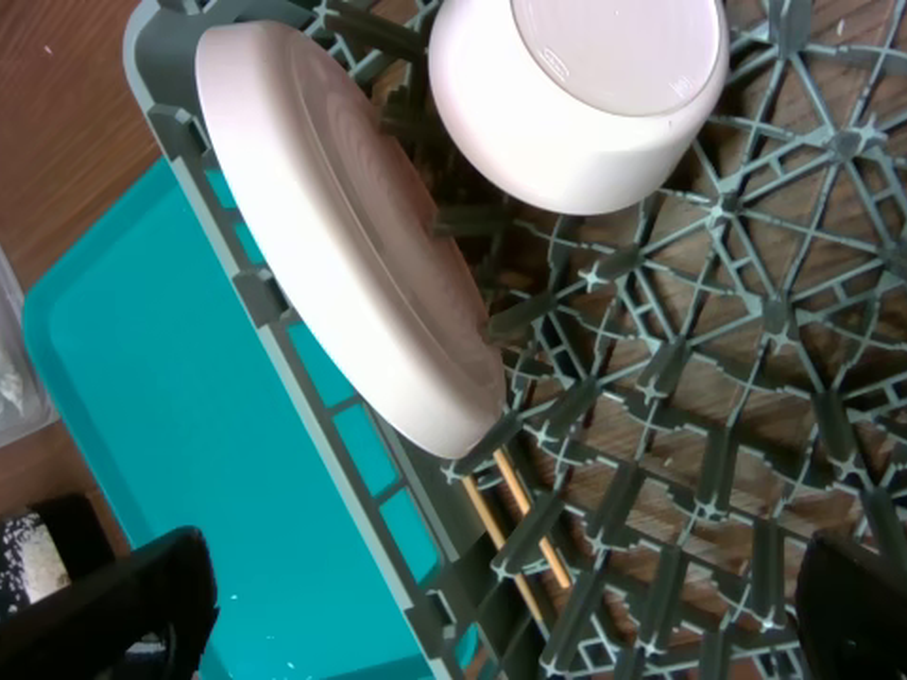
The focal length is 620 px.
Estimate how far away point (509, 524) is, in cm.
38.5
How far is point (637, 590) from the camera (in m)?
0.357
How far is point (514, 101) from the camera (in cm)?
21.1
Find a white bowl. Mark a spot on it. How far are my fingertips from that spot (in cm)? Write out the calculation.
Where the fingertips would meet: at (501, 562), depth ≈ 9.5 cm
White bowl: at (577, 82), depth ≈ 20.5 cm
Ahead = object depth − fingertip depth = 20.5 − 9.5 = 11.0 cm
Right of the fingertips ≈ 2.5 cm
Down from the fingertips ≈ -12.0 cm
Distance = √(ahead² + right² + down²) = √(11.0² + 2.5² + (-12.0)²) = 16.5 cm
